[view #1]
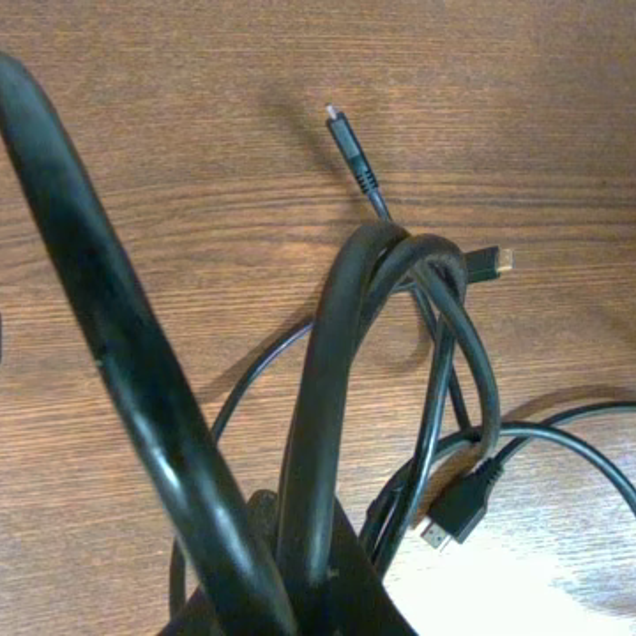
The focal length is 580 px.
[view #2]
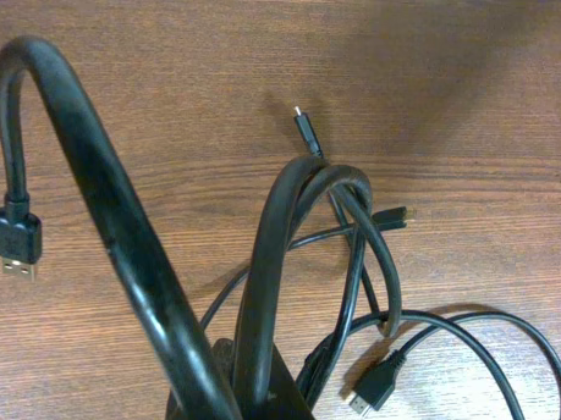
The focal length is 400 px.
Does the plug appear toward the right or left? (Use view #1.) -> right
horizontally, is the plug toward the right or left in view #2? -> right
